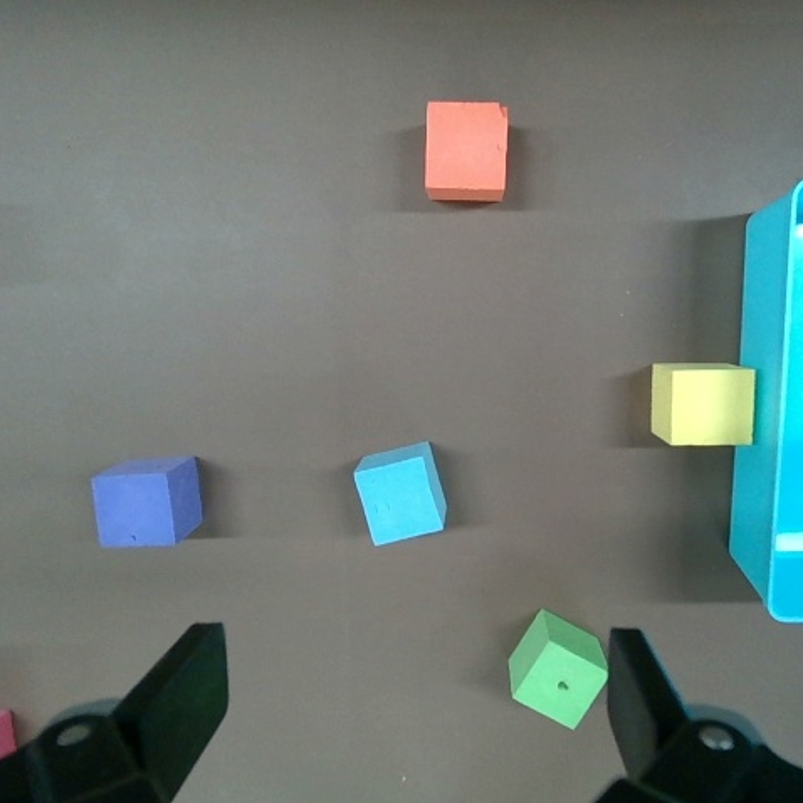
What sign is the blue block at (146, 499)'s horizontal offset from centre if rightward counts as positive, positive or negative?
Negative.
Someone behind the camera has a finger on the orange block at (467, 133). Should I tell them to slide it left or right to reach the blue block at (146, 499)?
Left.
